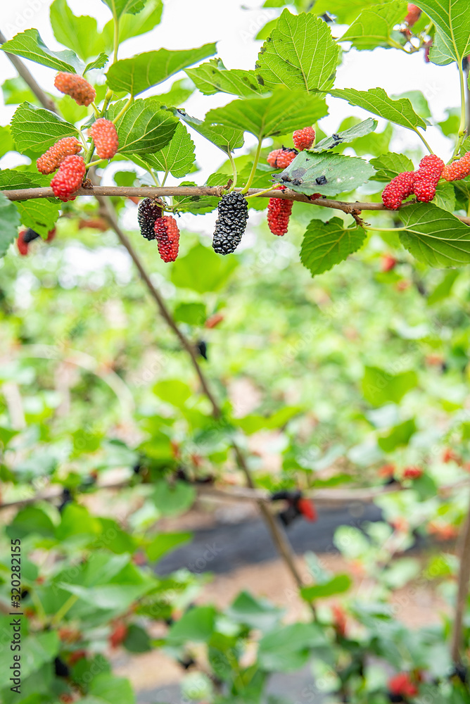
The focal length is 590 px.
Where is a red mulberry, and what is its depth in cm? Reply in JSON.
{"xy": [167, 238], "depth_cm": 28.7}
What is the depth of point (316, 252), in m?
0.331
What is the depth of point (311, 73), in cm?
27.7
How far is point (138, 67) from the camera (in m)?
0.242
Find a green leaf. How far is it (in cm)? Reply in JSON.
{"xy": [270, 113], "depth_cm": 24.5}
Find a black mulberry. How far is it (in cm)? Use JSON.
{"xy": [230, 222], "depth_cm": 27.9}
